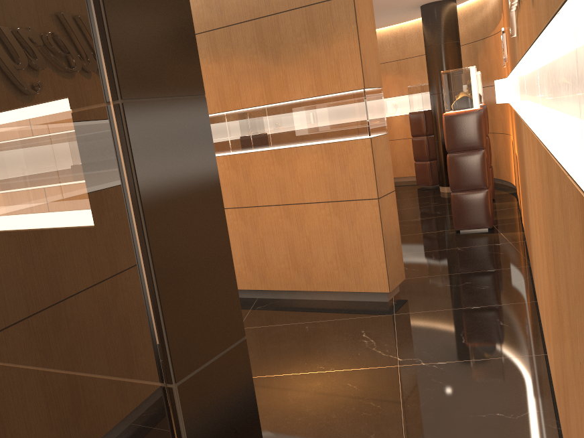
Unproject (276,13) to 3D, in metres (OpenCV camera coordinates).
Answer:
(-0.13, -1.76, 5.11)

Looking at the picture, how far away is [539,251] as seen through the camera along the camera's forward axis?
11.2 feet

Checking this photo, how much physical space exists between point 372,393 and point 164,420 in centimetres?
202

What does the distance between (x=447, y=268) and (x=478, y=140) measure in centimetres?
197

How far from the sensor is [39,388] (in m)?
1.37

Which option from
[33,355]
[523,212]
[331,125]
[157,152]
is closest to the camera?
[33,355]

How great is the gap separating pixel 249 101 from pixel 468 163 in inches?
123

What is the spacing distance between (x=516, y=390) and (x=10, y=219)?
117 inches

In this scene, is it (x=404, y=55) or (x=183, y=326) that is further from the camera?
(x=404, y=55)

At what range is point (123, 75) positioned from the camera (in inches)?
67.6

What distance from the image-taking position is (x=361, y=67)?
4.84 metres

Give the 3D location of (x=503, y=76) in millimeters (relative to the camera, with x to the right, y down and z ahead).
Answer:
(3454, -2318, 9658)

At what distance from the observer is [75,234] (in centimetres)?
152

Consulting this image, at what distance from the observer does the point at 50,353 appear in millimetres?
1410

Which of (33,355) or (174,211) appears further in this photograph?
(174,211)

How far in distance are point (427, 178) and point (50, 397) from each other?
10.8m

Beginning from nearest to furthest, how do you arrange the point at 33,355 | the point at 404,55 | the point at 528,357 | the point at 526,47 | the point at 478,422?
the point at 33,355, the point at 526,47, the point at 478,422, the point at 528,357, the point at 404,55

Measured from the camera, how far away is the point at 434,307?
16.1 feet

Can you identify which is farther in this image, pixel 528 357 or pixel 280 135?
pixel 280 135

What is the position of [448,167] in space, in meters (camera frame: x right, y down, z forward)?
(1.93, -0.64, 7.32)

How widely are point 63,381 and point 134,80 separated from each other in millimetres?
864

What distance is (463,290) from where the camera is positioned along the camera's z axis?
5.24 m

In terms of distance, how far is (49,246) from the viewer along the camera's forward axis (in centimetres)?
144
